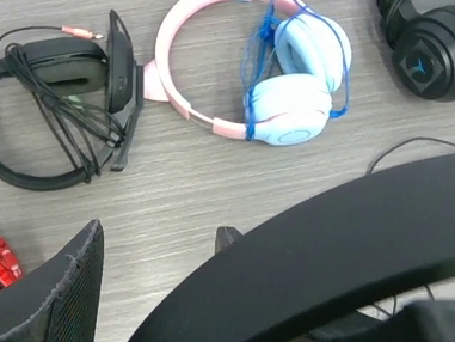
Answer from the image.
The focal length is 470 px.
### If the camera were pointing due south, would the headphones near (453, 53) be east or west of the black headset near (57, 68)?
west

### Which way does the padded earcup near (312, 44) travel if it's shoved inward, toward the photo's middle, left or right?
left

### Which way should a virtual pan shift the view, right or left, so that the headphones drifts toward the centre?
right

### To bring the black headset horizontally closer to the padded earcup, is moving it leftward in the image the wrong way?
yes

